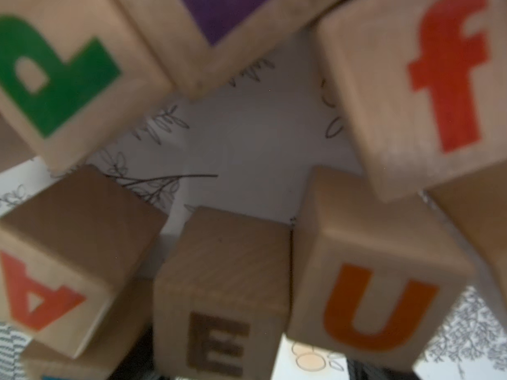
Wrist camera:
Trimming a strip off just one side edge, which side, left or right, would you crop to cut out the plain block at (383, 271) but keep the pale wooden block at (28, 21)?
right
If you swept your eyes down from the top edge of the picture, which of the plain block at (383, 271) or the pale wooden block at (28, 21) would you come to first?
the pale wooden block
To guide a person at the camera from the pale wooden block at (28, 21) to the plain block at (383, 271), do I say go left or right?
right
